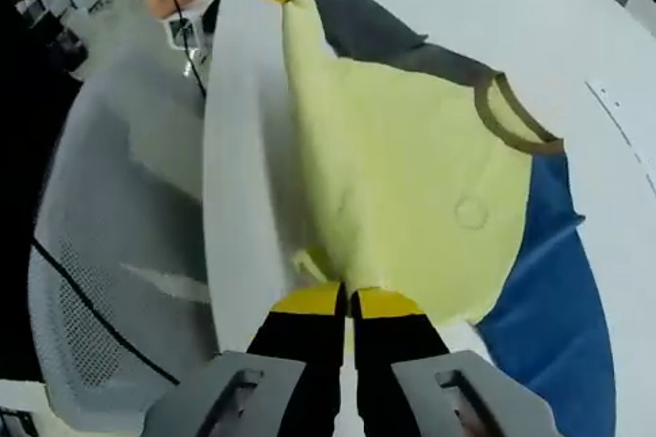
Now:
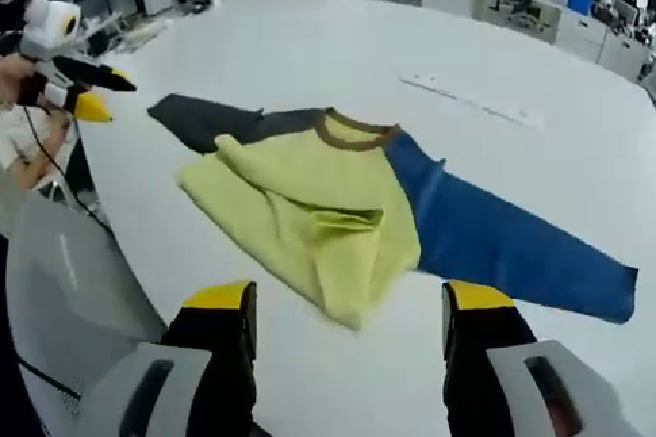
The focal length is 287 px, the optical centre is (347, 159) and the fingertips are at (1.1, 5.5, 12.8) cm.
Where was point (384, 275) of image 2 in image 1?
[441, 315]
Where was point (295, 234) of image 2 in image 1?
[374, 201]
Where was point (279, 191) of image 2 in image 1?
[395, 142]
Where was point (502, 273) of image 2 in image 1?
[539, 377]
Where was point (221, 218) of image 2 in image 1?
[317, 140]
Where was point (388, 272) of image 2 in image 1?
[446, 314]
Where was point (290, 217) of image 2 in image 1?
[383, 178]
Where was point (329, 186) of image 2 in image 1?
[452, 167]
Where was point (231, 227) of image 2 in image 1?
[322, 157]
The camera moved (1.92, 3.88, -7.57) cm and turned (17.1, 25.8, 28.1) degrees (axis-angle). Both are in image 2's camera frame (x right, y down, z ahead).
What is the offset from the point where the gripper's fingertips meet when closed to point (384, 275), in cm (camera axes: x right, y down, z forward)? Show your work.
Match in image 1: (441, 315)
Lens distortion: large, but it mostly cancels out here
Corrected for the turn = (441, 315) rotated by (-17.1, -25.8, -28.1) degrees = (407, 379)
Shift in y = 379 - 275 = 104 px
Pixels from centre = 379 - 159 = 220 px
Depth = (focal length × move down - pixels from centre × move ahead) / shift = (287 × 3.88 - 220 × (-7.57)) / 104 = (1113.56 - (-1665.4)) / 104 = 2778.96 / 104 = 26.7 cm
Right of the camera ≈ 3.7 cm
Down from the camera ≈ 11.4 cm
Offset = (right, down, depth) - fingertips = (3.7, 11.4, 26.7) - (1.1, 5.5, 12.8) = (2.6, 5.9, 13.9) cm
Between the fingers? no
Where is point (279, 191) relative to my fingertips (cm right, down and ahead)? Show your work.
Match in image 1: (395, 142)
Lens distortion: small
Corrected for the turn = (395, 142) rotated by (-17.1, -25.8, -28.1) degrees = (275, 239)
Shift in y = 239 - 191 = 48 px
Pixels from centre = 239 - 159 = 80 px
Depth = (focal length × move down - pixels from centre × move ahead) / shift = (287 × 3.88 - 80 × (-7.57)) / 48 = (1113.56 - (-605.6)) / 48 = 1719.16 / 48 = 35.8 cm
Right of the camera ≈ -8.7 cm
Down from the camera ≈ 4.0 cm
Offset = (right, down, depth) - fingertips = (-8.7, 4.0, 35.8) - (1.1, 5.5, 12.8) = (-9.8, -1.5, 23.0) cm
Between the fingers? no
